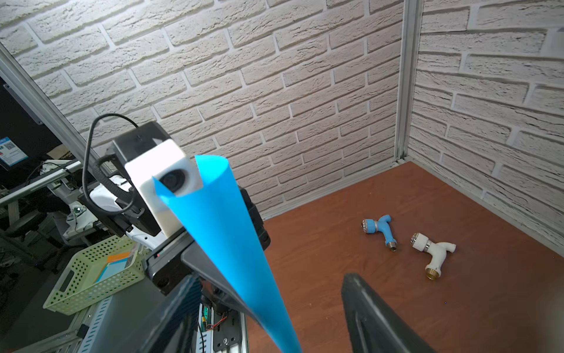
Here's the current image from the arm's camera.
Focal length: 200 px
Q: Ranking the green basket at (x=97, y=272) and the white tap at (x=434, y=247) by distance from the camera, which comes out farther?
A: the green basket
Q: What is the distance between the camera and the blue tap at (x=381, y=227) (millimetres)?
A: about 562 mm
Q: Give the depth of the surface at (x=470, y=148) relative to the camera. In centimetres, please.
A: about 56 cm
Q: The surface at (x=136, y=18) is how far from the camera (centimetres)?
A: about 47 cm
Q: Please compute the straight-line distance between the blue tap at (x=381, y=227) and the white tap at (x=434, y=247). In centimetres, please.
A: about 12 cm
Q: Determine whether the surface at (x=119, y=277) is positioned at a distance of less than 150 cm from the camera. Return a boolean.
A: true
